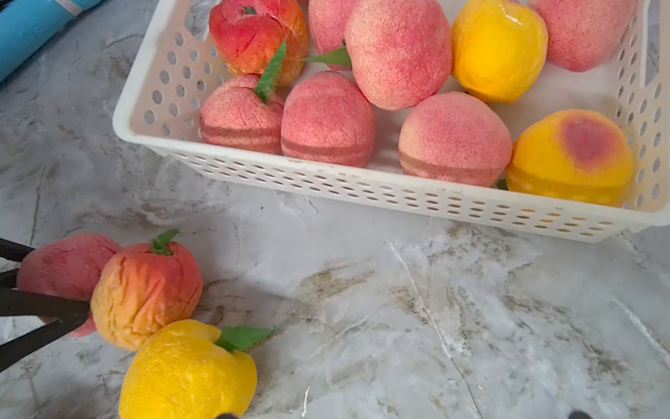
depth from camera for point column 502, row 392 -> 22.9 centimeters
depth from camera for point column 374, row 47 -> 24.2 centimeters
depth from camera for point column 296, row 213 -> 30.8 centimeters
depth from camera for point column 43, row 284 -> 27.3 centimeters
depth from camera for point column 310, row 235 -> 29.9 centimeters
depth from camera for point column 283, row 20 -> 29.3 centimeters
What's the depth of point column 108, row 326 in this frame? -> 25.3 centimeters
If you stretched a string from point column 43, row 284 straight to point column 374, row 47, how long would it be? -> 25.2 centimeters
